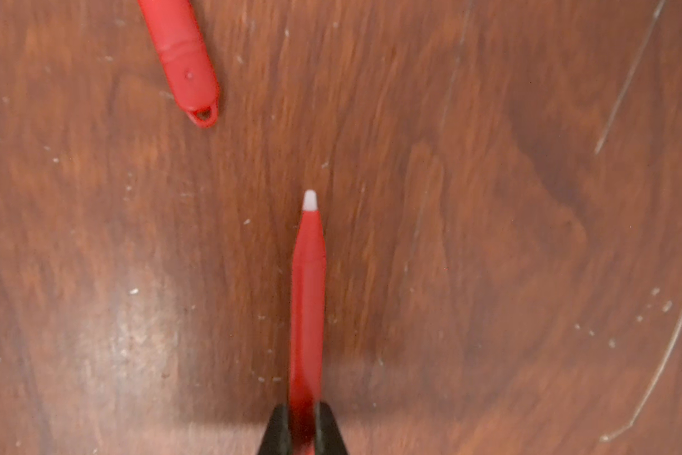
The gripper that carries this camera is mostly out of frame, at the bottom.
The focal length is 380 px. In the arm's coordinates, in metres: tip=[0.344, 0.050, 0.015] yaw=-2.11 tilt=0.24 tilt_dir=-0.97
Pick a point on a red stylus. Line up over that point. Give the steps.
Red stylus: pixel (194, 91)
Spot straight below the gripper: (307, 420)
Gap right in the image ≈ -0.023 m
Gap up in the image ≈ 0.077 m
Image right, in the arm's axes = (cos(yaw), sin(yaw)) = (cos(-2.11), sin(-2.11)) = (-0.513, -0.858)
Image up, in the arm's axes = (-sin(yaw), cos(yaw)) = (0.858, -0.513)
Move = gap right × image right + gap up × image up = -0.023 × (-0.513, -0.858) + 0.077 × (0.858, -0.513) = (0.078, -0.020) m
Target = tip + move = (0.344, 0.050) + (0.078, -0.020) = (0.422, 0.030) m
Distance to move = √(0.078² + (-0.020)²) = 0.081 m
Lined up to begin with (within 0.02 m)? 0.081 ≥ 0.02, so no
